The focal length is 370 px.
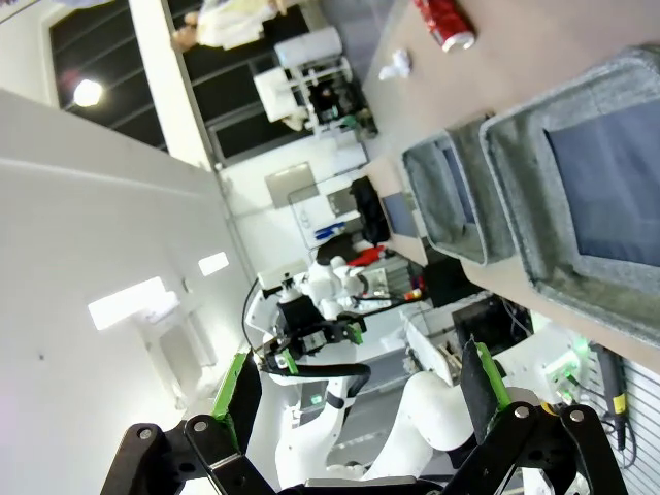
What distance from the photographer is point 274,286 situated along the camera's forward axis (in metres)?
0.60

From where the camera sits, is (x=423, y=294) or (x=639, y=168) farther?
(x=423, y=294)

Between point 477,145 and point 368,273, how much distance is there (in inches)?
68.41

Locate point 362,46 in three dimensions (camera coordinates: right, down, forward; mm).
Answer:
(402, -2292, 3644)

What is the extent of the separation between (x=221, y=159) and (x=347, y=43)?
2909 millimetres

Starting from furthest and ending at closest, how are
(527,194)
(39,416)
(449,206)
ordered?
(39,416), (449,206), (527,194)

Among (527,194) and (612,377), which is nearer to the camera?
(527,194)

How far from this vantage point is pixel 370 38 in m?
3.21

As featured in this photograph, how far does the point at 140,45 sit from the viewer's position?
507.5cm

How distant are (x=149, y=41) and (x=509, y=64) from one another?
262.35 inches

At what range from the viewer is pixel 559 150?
0.37m

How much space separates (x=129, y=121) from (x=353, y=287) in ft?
17.22

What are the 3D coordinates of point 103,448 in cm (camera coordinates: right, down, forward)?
(-115.4, 98.6, 155.6)

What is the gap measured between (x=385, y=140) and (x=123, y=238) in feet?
10.39

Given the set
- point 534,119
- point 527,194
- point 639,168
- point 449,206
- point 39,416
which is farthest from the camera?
point 39,416

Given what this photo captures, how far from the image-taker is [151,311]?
8.686 feet

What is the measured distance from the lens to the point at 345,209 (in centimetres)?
596.5

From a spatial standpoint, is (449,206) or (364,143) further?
(364,143)

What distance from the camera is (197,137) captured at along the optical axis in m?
5.53

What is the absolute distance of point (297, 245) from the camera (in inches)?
242.02

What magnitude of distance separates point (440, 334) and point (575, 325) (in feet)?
8.33

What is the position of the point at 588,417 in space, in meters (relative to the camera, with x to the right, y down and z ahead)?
(0.073, 0.044, 0.080)

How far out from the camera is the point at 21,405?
1165 millimetres
